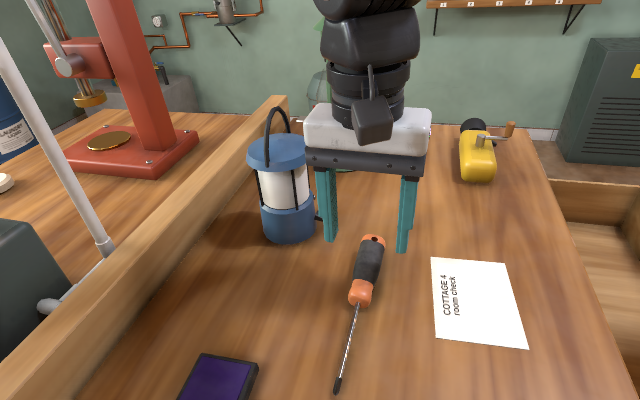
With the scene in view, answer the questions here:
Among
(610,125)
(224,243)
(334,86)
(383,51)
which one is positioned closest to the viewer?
(383,51)

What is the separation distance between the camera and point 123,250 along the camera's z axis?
437 millimetres

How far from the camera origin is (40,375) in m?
0.323

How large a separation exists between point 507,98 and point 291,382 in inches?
100.39

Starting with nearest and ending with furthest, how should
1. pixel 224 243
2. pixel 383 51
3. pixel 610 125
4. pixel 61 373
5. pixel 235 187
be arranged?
pixel 383 51 < pixel 61 373 < pixel 224 243 < pixel 235 187 < pixel 610 125

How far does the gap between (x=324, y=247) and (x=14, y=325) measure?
351 millimetres

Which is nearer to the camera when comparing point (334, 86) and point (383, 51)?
point (383, 51)

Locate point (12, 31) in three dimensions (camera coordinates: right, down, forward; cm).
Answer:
(-222.5, -121.9, 264.2)

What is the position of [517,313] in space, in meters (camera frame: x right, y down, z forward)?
(0.216, 0.124, 0.400)

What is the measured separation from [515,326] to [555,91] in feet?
8.029

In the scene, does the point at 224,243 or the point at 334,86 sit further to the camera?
the point at 224,243

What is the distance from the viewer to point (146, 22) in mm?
2754

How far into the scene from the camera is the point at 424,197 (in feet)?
1.917

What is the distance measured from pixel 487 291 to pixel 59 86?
365.7 cm

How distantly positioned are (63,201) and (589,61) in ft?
8.387

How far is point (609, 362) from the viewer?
0.351m

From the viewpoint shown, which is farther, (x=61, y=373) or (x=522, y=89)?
(x=522, y=89)

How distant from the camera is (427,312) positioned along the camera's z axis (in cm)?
41.0

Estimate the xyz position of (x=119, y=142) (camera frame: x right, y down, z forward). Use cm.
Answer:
(-40.8, -11.7, 74.2)

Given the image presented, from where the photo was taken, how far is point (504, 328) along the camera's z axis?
0.386m

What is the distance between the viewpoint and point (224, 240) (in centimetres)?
53.1

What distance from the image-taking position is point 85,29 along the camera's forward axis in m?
2.925

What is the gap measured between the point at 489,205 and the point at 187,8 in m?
2.751
